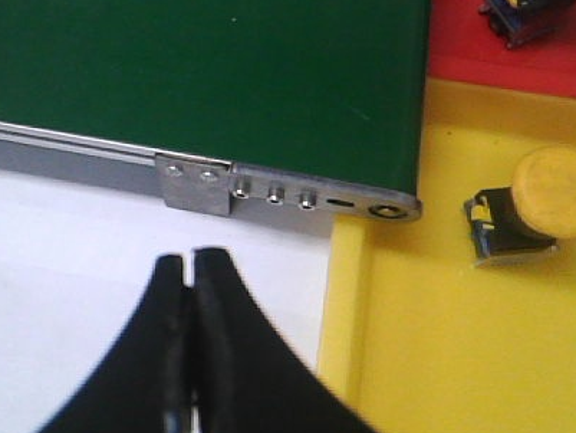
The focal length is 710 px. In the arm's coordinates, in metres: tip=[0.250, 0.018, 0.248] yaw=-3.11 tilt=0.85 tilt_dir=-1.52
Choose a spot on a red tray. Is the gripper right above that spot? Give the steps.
Red tray: pixel (569, 65)
Going straight down, the gripper lands at: (219, 428)
Offset right in the image ~ 0.196 m
Offset up in the image ~ 0.175 m
Image right, in the arm's axes = (cos(yaw), sin(yaw)) = (cos(-3.11), sin(-3.11)) = (-1.000, -0.032)
Image up, in the arm's axes = (-sin(yaw), cos(yaw)) = (0.032, -1.000)
Move = offset right * image right + offset up * image up = 0.196 * (-1.000, -0.032) + 0.175 * (0.032, -1.000) = (-0.190, -0.181) m
New position = tip + move = (0.250, 0.018) + (-0.190, -0.181) = (0.060, -0.163) m
Length of the move = sqrt((-0.190)**2 + (-0.181)**2) = 0.262 m
Lined up (within 0.02 m)? 0.262 >= 0.02, so no
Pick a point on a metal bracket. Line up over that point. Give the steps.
Metal bracket: pixel (193, 181)
Going straight down, the gripper lands at: (219, 428)
Offset right in the image ~ -0.008 m
Offset up in the image ~ 0.097 m
Image right, in the arm's axes = (cos(yaw), sin(yaw)) = (cos(-3.11), sin(-3.11)) = (-1.000, -0.032)
Image up, in the arm's axes = (-sin(yaw), cos(yaw)) = (0.032, -1.000)
Move = offset right * image right + offset up * image up = -0.008 * (-1.000, -0.032) + 0.097 * (0.032, -1.000) = (0.011, -0.097) m
New position = tip + move = (0.250, 0.018) + (0.011, -0.097) = (0.261, -0.079) m
Length of the move = sqrt(0.011**2 + (-0.097)**2) = 0.098 m
Lined up before the move (within 0.02 m)? 0.098 >= 0.02, so no
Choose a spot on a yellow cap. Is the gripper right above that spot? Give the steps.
Yellow cap: pixel (559, 189)
Going straight down, the gripper lands at: (219, 428)
Offset right in the image ~ 0.138 m
Offset up in the image ~ 0.078 m
Image right, in the arm's axes = (cos(yaw), sin(yaw)) = (cos(-3.11), sin(-3.11)) = (-1.000, -0.032)
Image up, in the arm's axes = (-sin(yaw), cos(yaw)) = (0.032, -1.000)
Move = offset right * image right + offset up * image up = 0.138 * (-1.000, -0.032) + 0.078 * (0.032, -1.000) = (-0.136, -0.082) m
New position = tip + move = (0.250, 0.018) + (-0.136, -0.082) = (0.114, -0.064) m
Length of the move = sqrt((-0.136)**2 + (-0.082)**2) = 0.159 m
Lined up (within 0.02 m)? 0.159 >= 0.02, so no
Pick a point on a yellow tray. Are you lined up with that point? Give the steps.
Yellow tray: pixel (512, 368)
Going straight down, the gripper lands at: (219, 428)
Offset right in the image ~ 0.134 m
Offset up in the image ~ 0.022 m
Image right, in the arm's axes = (cos(yaw), sin(yaw)) = (cos(-3.11), sin(-3.11)) = (-1.000, -0.032)
Image up, in the arm's axes = (-sin(yaw), cos(yaw)) = (0.032, -1.000)
Move = offset right * image right + offset up * image up = 0.134 * (-1.000, -0.032) + 0.022 * (0.032, -1.000) = (-0.133, -0.026) m
New position = tip + move = (0.250, 0.018) + (-0.133, -0.026) = (0.117, -0.008) m
Length of the move = sqrt((-0.133)**2 + (-0.026)**2) = 0.136 m
Lined up (within 0.02 m)? 0.136 >= 0.02, so no
